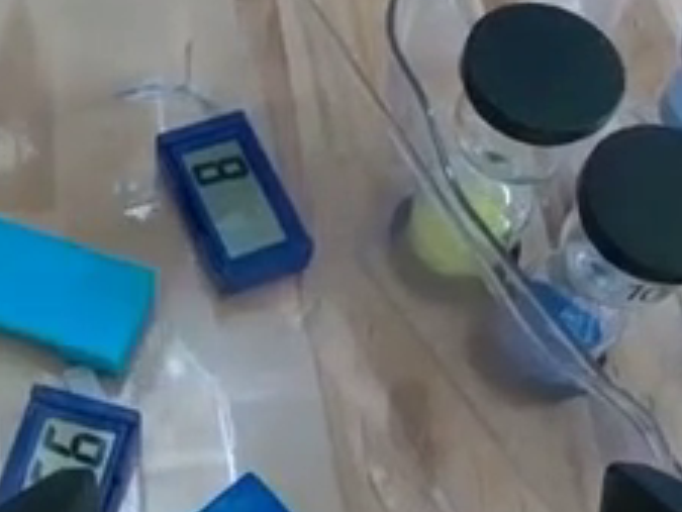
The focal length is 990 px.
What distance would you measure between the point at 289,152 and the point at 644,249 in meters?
0.162

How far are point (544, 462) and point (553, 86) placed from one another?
0.128m

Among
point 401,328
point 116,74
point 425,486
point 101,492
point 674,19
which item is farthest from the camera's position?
point 674,19

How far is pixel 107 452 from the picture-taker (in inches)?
11.48

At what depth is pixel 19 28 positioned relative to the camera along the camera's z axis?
1.153 ft

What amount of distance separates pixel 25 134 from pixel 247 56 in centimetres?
9.4

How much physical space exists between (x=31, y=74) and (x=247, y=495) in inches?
7.50

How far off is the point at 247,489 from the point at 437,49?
143mm

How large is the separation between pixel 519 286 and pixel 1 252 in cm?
16.6

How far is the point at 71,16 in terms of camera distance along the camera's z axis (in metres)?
0.361

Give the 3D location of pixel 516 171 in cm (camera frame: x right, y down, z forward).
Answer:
(5.0, -2.4, 28.9)

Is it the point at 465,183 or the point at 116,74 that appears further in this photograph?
the point at 116,74

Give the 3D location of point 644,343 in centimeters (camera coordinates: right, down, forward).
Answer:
(11.0, 3.2, 36.4)

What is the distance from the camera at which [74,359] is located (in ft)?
1.018

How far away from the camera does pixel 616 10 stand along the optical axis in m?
0.430

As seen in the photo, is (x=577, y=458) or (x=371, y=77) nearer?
(x=577, y=458)

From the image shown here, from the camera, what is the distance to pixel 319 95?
0.398m

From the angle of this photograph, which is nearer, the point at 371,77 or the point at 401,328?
the point at 401,328

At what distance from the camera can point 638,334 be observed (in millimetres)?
366

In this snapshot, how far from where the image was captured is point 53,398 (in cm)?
29.7

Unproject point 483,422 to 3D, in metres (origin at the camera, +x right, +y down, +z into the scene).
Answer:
(0.048, 0.057, 0.338)

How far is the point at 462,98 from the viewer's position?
287mm

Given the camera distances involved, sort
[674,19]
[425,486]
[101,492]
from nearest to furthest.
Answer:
[101,492] < [425,486] < [674,19]
